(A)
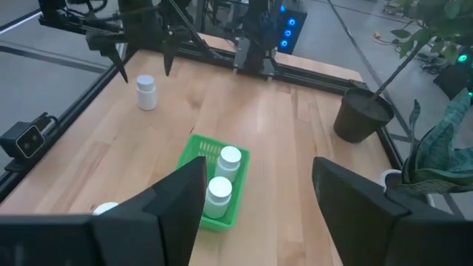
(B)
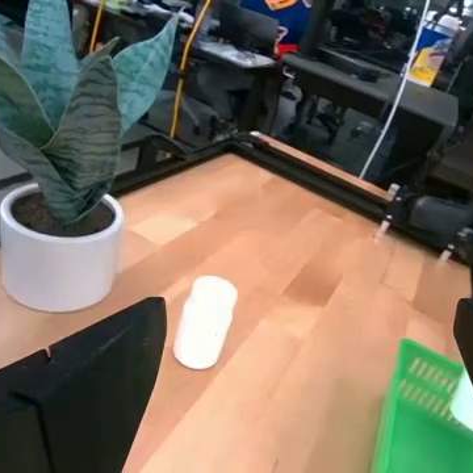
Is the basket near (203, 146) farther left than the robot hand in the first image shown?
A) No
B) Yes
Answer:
B) Yes
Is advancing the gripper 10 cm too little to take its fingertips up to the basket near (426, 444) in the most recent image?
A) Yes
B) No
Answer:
A) Yes
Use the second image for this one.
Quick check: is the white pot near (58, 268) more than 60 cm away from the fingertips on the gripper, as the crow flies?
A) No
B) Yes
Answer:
A) No
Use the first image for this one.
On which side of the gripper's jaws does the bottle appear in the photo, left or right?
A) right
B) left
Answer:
B) left
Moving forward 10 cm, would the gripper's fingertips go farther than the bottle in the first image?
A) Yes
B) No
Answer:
B) No
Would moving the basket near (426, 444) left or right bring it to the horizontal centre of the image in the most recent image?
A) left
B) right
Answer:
A) left
